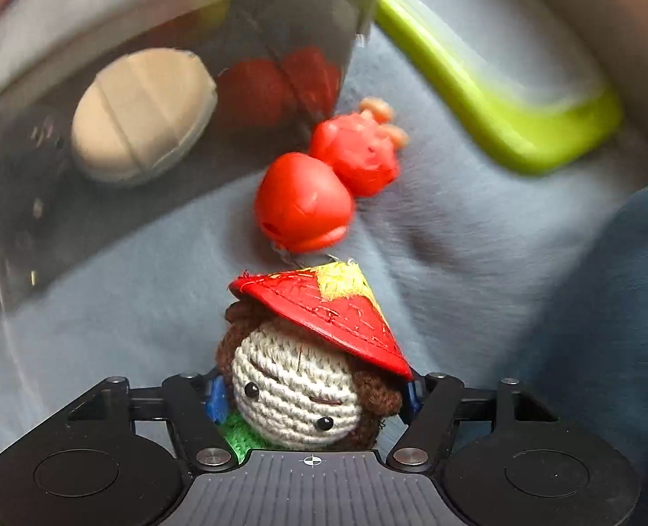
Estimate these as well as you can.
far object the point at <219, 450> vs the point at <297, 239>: the point at <297, 239>
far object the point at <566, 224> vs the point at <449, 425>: the point at <566, 224>
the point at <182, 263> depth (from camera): 7.7 inches
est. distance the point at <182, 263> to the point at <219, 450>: 6.1 inches
